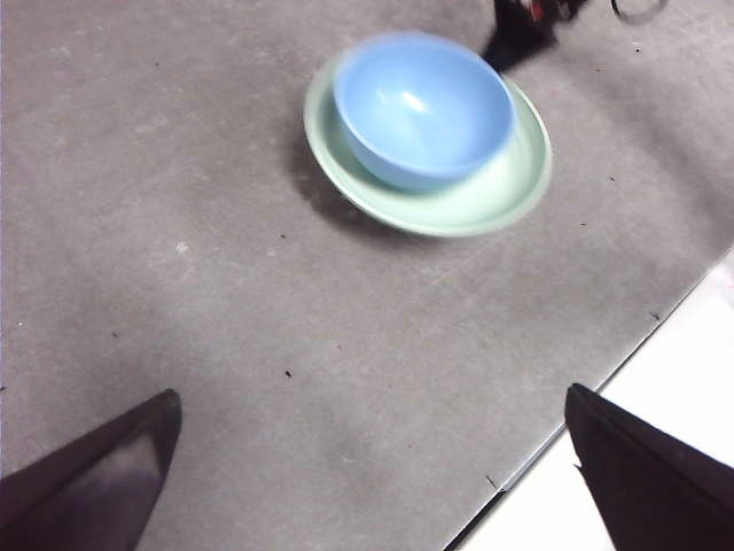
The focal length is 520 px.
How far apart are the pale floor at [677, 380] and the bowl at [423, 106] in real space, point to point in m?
approx. 0.314 m
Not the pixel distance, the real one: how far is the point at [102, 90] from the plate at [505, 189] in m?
approx. 0.383 m
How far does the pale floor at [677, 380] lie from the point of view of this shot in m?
approx. 0.422 m
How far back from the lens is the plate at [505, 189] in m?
approx. 0.454 m
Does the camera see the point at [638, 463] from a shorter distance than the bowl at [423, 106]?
yes
